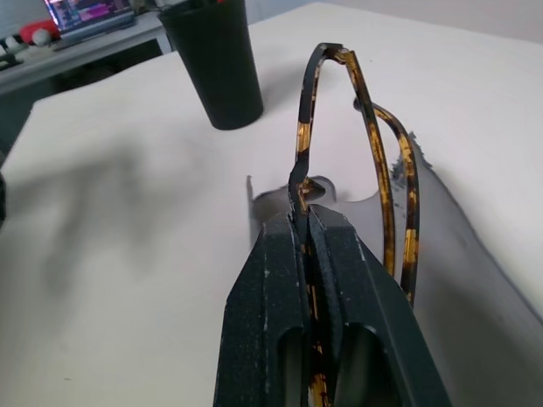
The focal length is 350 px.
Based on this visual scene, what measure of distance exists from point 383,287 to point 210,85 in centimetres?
29.9

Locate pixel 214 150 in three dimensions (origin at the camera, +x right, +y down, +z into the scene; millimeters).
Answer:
(-55, -51, 336)

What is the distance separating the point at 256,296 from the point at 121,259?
0.210 m

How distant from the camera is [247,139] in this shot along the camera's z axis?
0.337 metres

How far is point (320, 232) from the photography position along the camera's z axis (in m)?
0.078

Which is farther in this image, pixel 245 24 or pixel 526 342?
pixel 245 24

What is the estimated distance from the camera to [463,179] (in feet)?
0.691

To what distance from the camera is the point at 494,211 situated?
18.9 centimetres

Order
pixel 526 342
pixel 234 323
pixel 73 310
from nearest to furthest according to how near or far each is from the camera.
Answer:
pixel 234 323 < pixel 526 342 < pixel 73 310

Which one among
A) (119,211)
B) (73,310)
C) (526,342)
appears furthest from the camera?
(119,211)

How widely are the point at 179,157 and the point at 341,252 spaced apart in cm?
29.6

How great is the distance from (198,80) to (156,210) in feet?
0.432

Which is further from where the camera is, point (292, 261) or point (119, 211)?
point (119, 211)

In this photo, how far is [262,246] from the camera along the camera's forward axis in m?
0.075

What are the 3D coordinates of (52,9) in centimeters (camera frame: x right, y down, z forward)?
(-89.9, -79.6, 138.2)

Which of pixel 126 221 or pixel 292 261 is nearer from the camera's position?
pixel 292 261

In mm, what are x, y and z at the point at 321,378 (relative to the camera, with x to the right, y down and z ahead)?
(10, 34, 67)

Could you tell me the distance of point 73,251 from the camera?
0.870 ft

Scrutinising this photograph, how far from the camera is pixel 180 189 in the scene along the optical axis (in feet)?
0.973

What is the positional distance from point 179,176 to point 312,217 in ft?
0.818

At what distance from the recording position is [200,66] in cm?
31.2

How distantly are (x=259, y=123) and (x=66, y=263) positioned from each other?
0.709 ft

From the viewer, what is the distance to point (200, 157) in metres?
0.332
